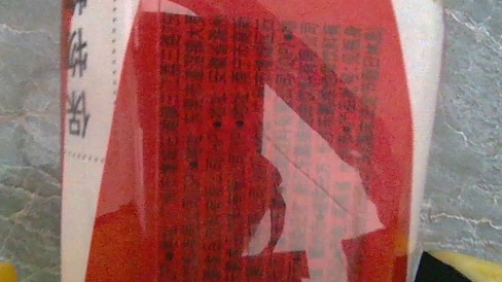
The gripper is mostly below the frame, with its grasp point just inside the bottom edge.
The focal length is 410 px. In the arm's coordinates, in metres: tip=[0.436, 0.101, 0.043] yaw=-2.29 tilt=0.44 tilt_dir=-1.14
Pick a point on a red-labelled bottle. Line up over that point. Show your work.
Red-labelled bottle: pixel (246, 163)
Going straight down, the gripper lands at: (215, 272)
Offset right in the picture ~ -0.002 m
Offset up in the picture ~ 0.031 m
Picture right, in the arm's axes = (cos(yaw), sin(yaw)) = (cos(-2.29), sin(-2.29)) = (-0.659, -0.752)
Picture up, in the arm's axes = (-sin(yaw), cos(yaw)) = (0.752, -0.659)
Move = offset right * picture right + offset up * picture up = -0.002 * (-0.659, -0.752) + 0.031 * (0.752, -0.659) = (0.025, -0.019) m
New position = tip + move = (0.436, 0.101) + (0.025, -0.019) = (0.461, 0.082) m
Distance to move = sqrt(0.025**2 + (-0.019)**2) = 0.031 m
Lined up before moving (within 0.02 m)? 0.031 >= 0.02, so no
